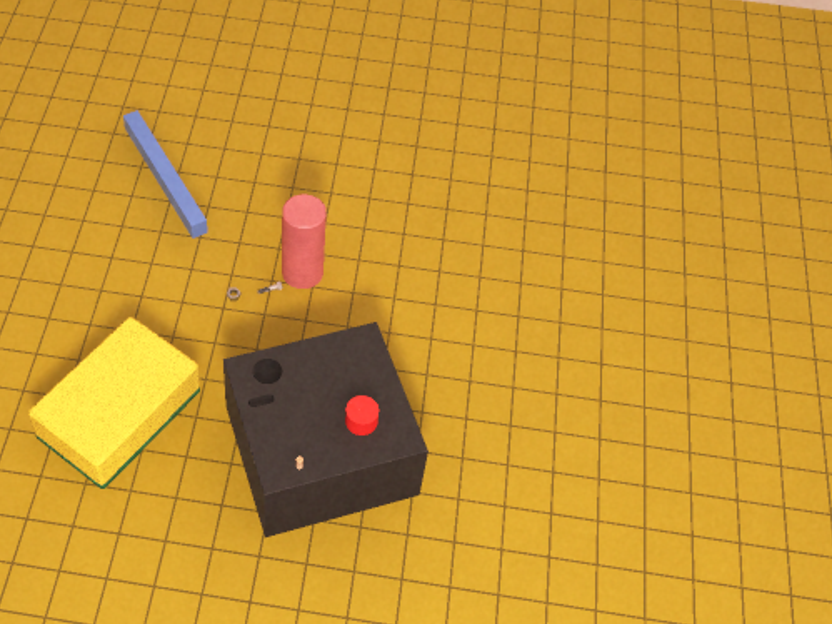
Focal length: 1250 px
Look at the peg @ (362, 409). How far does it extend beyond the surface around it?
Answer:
1.5 cm
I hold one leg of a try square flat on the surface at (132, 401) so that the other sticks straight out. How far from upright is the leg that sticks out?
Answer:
0 deg
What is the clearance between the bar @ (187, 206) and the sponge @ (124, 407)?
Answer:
11.0 cm
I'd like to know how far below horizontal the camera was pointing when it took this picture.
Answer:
55 deg
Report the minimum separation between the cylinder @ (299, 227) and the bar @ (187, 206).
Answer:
7.2 cm
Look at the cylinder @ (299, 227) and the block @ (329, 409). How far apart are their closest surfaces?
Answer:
8.7 cm
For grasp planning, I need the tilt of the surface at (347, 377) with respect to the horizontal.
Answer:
0 deg
